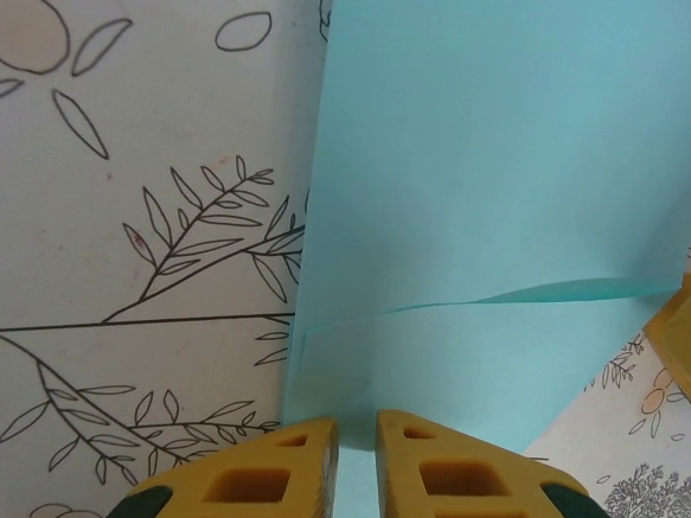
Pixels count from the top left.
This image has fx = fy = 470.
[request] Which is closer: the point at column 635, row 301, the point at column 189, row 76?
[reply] point at column 189, row 76
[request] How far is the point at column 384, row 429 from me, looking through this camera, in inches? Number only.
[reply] 3.2
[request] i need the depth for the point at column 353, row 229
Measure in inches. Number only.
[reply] 3.1
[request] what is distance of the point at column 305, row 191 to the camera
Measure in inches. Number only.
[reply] 2.9
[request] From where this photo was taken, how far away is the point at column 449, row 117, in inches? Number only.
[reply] 3.1
